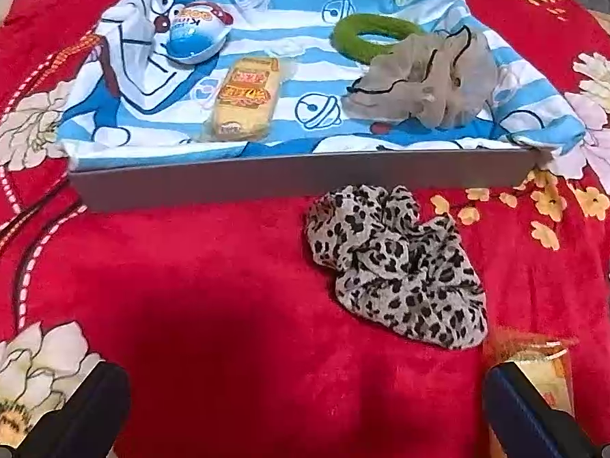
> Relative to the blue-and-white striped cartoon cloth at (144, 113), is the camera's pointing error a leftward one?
no
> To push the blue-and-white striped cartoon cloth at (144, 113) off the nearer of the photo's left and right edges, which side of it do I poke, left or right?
right
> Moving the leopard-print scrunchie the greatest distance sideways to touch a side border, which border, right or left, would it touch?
left
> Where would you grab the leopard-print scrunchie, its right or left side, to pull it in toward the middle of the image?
left
